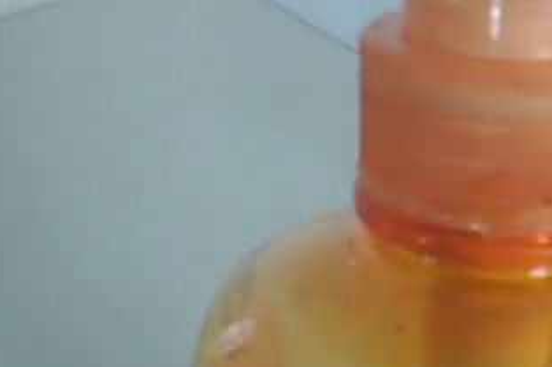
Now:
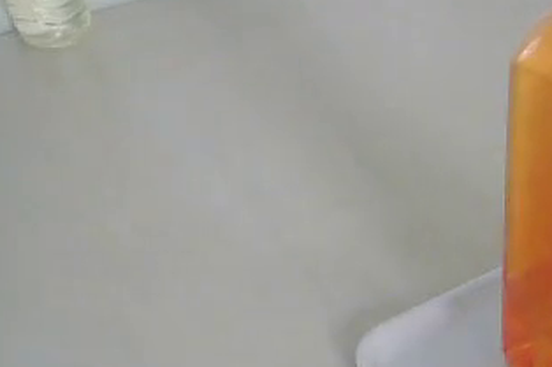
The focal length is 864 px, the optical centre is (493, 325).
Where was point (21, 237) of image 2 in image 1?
out of view
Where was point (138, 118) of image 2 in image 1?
out of view
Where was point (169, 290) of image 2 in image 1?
out of view
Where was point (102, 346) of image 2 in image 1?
out of view
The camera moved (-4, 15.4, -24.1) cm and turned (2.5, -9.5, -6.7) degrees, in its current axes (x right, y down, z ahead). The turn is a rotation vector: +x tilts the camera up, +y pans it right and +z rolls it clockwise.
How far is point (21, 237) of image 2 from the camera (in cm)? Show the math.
Same point in image 1: out of view, so can't triangulate
Depth ≈ 58.5 cm
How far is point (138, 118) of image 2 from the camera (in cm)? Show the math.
Same point in image 1: out of view, so can't triangulate
Depth ≈ 70.9 cm
